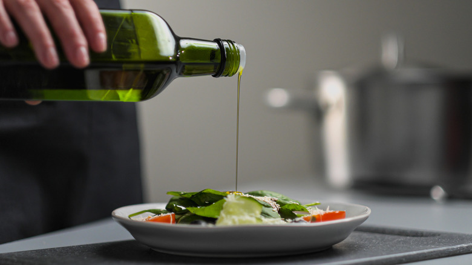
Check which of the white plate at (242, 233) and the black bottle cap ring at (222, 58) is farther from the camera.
The black bottle cap ring is more distant.
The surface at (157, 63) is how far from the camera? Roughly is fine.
Close to 0.73 m.
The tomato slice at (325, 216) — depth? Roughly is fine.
0.72 m or so.
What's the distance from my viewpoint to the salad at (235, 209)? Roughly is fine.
Somewhere near 0.65 m.
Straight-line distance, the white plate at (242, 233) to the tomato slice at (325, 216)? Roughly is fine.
The distance is about 0.12 m.
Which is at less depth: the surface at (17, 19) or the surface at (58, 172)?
Pretty sure it's the surface at (17, 19).
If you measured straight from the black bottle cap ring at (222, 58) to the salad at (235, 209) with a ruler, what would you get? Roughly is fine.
My estimate is 0.16 m.
